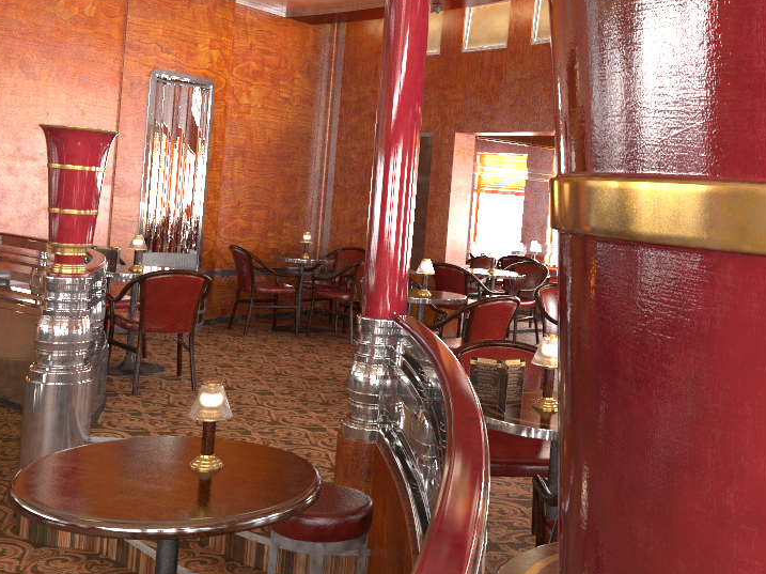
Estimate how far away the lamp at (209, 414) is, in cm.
283.0
